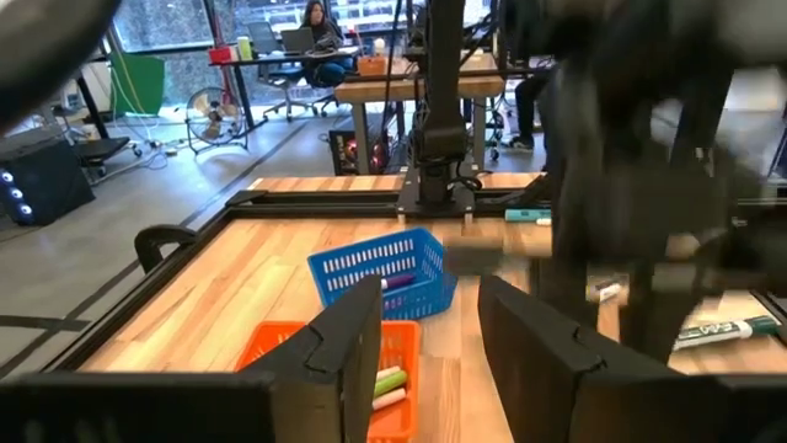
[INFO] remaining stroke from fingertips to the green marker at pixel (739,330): 220 mm
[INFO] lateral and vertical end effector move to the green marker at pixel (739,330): right: 313 mm, then down: 164 mm
